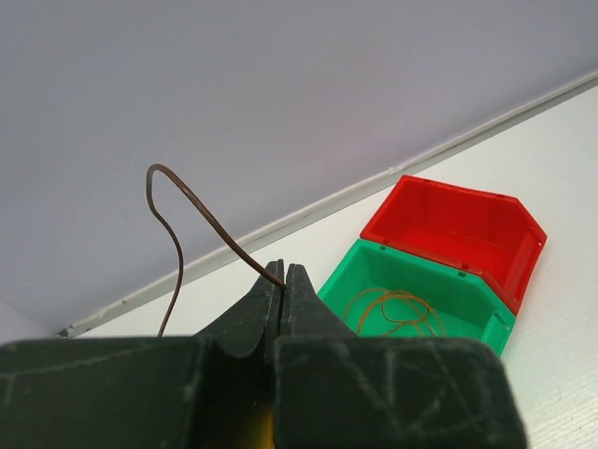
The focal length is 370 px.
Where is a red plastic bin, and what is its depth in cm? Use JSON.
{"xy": [478, 233], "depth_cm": 46.2}
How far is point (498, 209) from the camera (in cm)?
42.6
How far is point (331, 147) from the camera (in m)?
0.565
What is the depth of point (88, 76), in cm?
39.1
